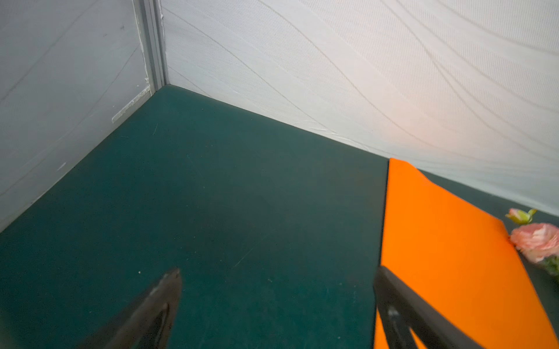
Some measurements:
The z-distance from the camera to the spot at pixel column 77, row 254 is 0.207 m.
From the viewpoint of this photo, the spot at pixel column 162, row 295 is 0.081 m away.
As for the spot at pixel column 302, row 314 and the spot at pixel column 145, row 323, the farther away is the spot at pixel column 302, row 314.
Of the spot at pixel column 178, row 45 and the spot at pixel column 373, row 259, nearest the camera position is the spot at pixel column 373, row 259.
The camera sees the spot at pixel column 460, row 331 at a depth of 0.059 m.
